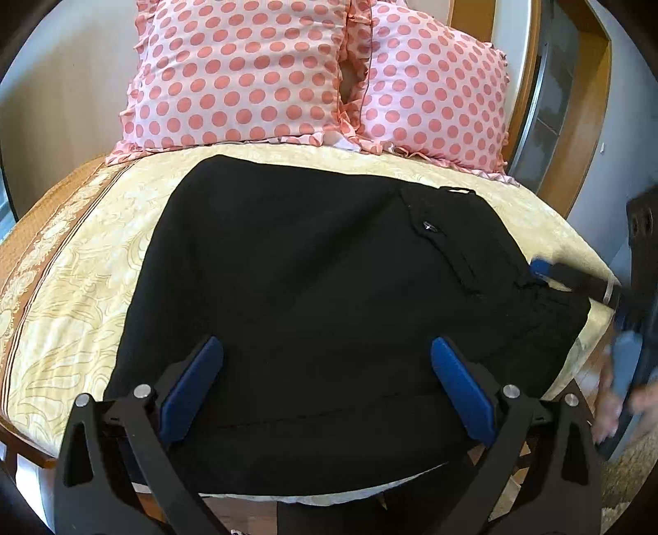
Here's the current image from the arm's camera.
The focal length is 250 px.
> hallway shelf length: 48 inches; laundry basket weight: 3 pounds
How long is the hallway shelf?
The hallway shelf is 48 inches long.
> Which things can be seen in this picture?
There are two pillows, a black garment on a cushioned surface with a patterned cover, gripper jaws with blue pads, part of a person's hand and a wood-framed doorway.
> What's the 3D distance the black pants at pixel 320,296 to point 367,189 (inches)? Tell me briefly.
Around 4.8 in, point to point.
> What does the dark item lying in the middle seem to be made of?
It seems to be made of woven fabric.
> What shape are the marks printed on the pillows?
The marks are round dots.
